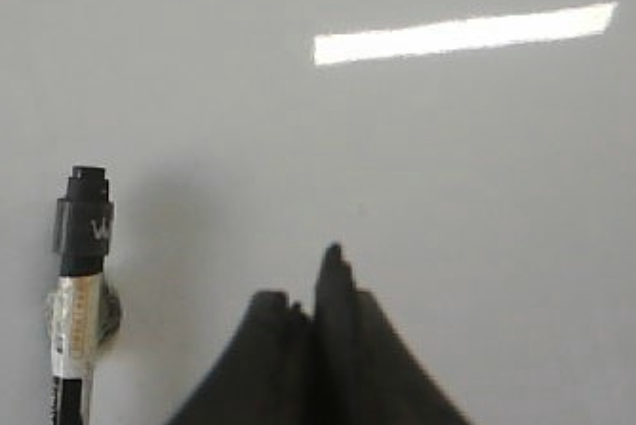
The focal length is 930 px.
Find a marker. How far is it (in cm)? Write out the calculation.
Position in the image: (79, 311)
Edge pixels: (50, 337), (115, 337)
Apparent span = 115 - 50 = 65 px
Actual span ~ 2.7 cm
Distance from the camera = focal length * actual span / apparent span = 930 * 2.7 / 65 = 38.6 cm
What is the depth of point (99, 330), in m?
0.369
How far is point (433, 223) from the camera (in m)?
0.390
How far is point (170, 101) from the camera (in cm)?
38.4
